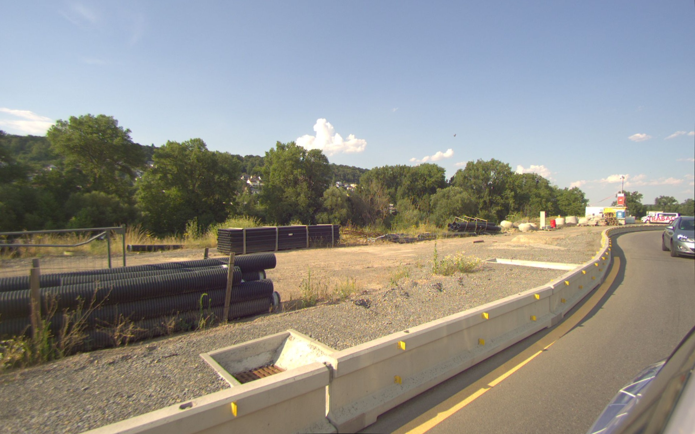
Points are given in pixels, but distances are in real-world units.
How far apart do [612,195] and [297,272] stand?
254 feet

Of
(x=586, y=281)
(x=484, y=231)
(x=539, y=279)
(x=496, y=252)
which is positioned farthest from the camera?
(x=484, y=231)

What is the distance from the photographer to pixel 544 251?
46.0 ft

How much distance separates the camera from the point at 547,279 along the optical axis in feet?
25.9

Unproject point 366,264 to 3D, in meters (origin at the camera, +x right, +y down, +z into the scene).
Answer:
(0.77, 1.59, 11.59)

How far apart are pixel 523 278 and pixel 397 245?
10.6 m

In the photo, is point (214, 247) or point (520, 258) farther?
point (214, 247)

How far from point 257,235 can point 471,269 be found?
29.8 ft

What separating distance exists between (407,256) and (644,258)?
25.0 feet

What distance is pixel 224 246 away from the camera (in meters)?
14.8

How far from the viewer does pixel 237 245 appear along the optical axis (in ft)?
48.3

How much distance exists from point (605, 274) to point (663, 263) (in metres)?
4.50

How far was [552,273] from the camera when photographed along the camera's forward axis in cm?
855

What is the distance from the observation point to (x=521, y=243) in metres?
17.3

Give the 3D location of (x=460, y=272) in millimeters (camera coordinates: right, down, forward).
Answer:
(2971, 1465, 9084)

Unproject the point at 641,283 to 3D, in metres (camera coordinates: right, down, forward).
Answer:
(6.34, 1.44, 7.62)

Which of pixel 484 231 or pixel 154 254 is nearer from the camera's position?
pixel 154 254

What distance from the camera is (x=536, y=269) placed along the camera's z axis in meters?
9.23

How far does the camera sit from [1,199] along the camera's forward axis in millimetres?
74495

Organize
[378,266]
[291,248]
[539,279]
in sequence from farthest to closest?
[291,248] → [378,266] → [539,279]

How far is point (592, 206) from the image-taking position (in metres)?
67.7

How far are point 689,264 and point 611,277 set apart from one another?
14.7 ft

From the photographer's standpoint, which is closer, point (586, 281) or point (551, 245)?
point (586, 281)
